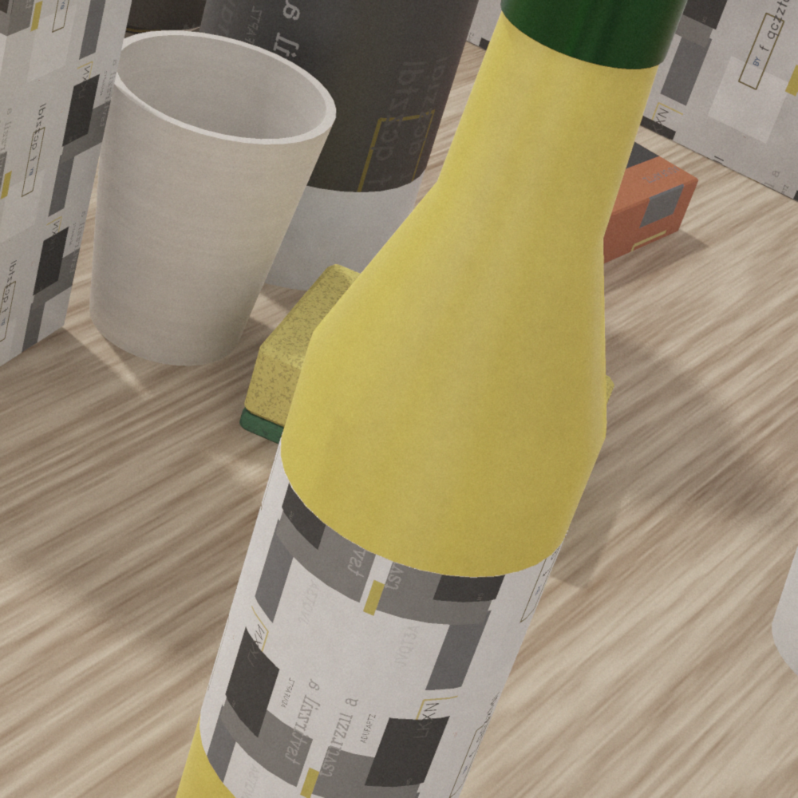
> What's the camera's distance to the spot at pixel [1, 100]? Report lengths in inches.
19.6 inches
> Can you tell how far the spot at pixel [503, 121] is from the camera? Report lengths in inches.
12.8 inches
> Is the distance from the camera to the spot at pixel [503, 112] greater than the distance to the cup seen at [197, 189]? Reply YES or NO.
NO
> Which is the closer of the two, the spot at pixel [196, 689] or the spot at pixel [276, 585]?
The spot at pixel [276, 585]
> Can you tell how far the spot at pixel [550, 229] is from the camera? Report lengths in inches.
13.1 inches
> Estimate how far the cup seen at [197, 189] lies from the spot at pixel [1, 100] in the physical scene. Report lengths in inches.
2.9 inches
